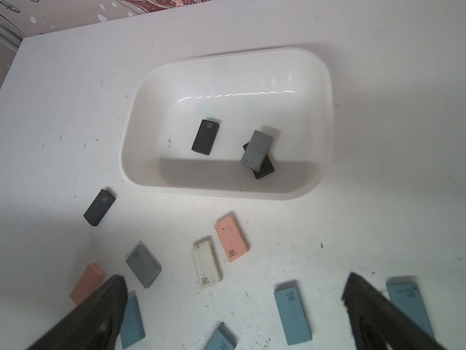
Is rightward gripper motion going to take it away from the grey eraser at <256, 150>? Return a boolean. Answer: False
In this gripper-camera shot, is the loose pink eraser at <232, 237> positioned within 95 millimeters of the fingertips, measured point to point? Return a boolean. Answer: False
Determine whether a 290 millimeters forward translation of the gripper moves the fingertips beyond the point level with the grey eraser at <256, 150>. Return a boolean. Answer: True
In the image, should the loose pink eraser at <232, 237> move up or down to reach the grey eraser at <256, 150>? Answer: Up.
